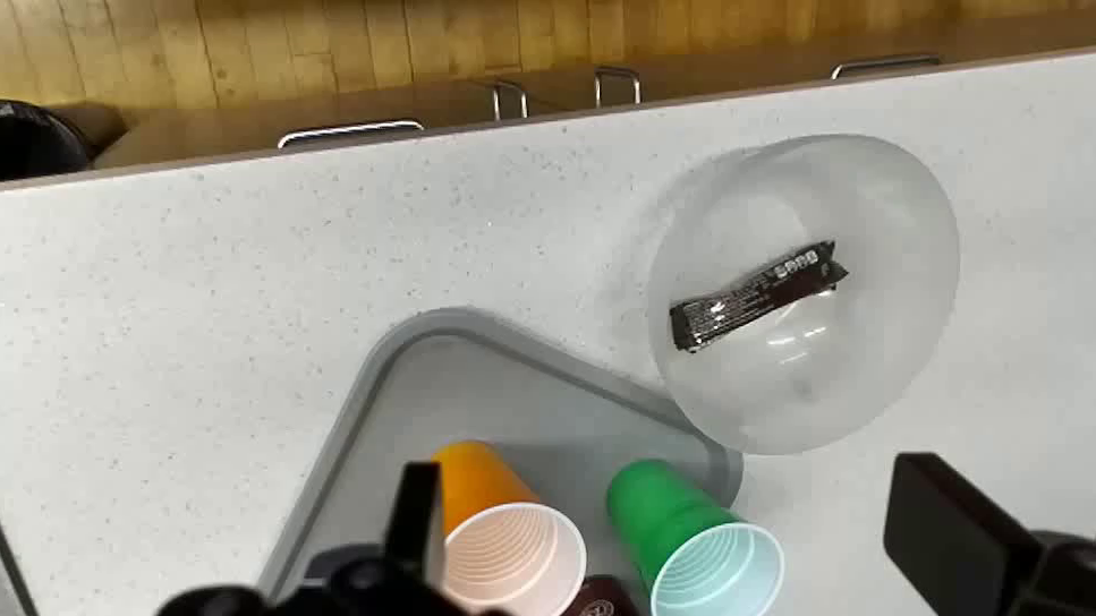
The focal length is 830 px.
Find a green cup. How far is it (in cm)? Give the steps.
Location: (702, 592)
Edges: (608, 510), (762, 614)
Size in pixels = √((762 − 608)² + (614 − 510)²) = 186 px
Real size ≈ 12.4 cm
Distance from the camera = focal length × real size / size in pixels = 830 × 12.4 / 186 = 55.3 cm
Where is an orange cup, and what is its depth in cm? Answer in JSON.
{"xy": [516, 541], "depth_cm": 52.8}
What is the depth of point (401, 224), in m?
0.50
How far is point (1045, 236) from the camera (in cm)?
62.6
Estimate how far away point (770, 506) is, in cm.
66.5
